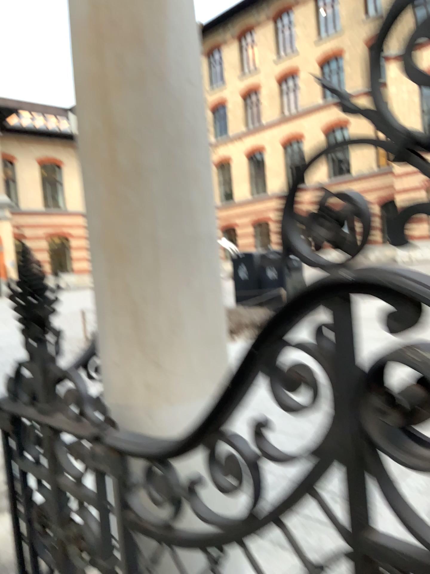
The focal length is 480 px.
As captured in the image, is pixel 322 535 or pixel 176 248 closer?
pixel 176 248

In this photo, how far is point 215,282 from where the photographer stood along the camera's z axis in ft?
4.35

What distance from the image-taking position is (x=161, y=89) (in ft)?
4.15

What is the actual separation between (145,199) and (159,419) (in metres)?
0.59

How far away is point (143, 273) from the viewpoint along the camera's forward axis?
127 centimetres

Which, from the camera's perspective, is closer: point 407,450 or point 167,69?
point 407,450

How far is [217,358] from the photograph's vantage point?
52.7 inches

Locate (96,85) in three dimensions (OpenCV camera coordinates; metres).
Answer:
(-0.31, -0.52, 1.27)

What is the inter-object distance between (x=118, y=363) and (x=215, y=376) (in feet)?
0.88

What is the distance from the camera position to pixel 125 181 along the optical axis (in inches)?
50.0

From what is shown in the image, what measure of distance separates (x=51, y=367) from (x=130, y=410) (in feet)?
0.85

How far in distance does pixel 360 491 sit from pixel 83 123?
113 centimetres

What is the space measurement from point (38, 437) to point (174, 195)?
29.1 inches

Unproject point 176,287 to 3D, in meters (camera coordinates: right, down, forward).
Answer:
(-0.10, 0.02, 1.28)

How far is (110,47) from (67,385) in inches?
34.3

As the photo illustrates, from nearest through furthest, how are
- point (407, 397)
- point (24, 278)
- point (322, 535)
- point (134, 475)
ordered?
point (407, 397)
point (134, 475)
point (24, 278)
point (322, 535)

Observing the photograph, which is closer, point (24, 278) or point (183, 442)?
point (183, 442)

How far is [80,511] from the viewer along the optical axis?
114cm

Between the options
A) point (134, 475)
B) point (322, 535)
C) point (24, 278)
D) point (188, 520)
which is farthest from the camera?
point (322, 535)

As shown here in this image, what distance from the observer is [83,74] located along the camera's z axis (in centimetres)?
127

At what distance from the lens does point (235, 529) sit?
2.51ft

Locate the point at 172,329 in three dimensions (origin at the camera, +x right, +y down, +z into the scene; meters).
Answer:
(-0.11, 0.13, 1.28)

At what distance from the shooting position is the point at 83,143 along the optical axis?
132 centimetres
